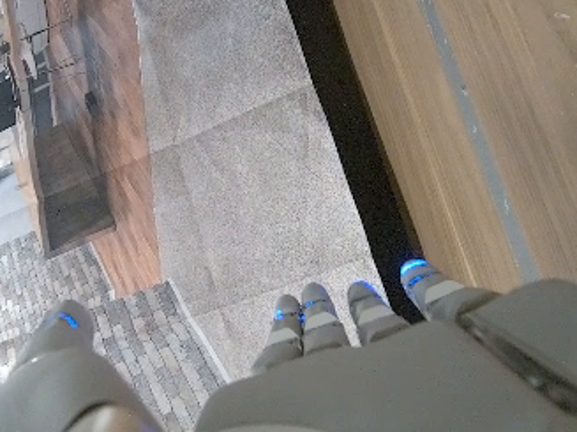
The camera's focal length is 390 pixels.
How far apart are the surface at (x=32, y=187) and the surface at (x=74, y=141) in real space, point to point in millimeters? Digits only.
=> 92
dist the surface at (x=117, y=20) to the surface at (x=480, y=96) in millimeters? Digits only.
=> 512
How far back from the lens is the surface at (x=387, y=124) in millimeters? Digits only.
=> 486
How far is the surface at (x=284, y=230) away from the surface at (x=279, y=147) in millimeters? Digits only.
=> 98
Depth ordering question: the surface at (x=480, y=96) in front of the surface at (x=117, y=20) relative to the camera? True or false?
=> true
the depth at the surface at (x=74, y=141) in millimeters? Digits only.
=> 539
